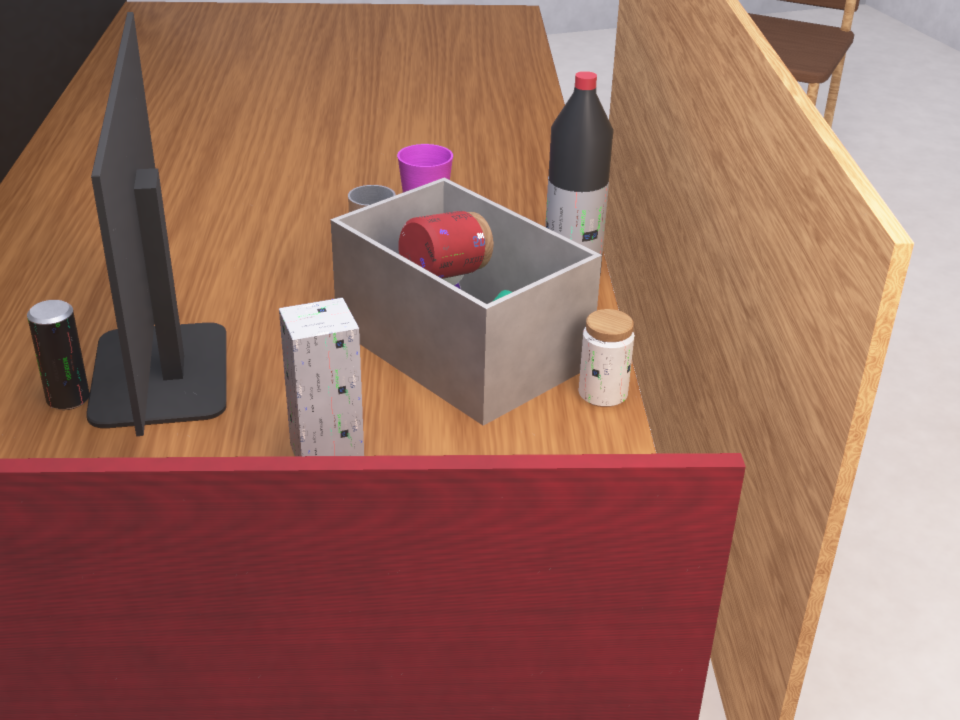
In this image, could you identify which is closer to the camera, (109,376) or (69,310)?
(69,310)

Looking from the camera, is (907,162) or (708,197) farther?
(907,162)

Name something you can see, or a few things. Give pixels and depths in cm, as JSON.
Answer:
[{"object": "jar", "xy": [447, 243], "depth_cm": 150.8}, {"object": "can", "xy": [58, 354], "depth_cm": 143.9}]

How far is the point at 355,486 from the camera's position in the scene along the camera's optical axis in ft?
3.515

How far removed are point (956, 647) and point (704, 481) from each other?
1.196 m

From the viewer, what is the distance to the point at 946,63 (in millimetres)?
4501

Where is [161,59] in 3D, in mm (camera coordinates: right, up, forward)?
(-681, 642, 2540)

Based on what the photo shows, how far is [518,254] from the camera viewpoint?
1611 mm

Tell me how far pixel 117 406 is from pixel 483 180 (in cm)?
83.6

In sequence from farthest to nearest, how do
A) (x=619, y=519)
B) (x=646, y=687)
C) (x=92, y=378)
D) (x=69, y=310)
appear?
(x=92, y=378), (x=69, y=310), (x=646, y=687), (x=619, y=519)

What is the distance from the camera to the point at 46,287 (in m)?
1.737

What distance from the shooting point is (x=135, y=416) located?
1286 millimetres

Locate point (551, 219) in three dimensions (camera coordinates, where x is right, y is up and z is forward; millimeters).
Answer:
(104, 205, 1733)

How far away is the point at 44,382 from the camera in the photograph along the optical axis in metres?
1.466

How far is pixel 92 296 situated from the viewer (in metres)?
1.719

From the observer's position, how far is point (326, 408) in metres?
1.343

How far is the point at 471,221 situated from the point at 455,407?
244mm

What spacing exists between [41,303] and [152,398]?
17.6 cm
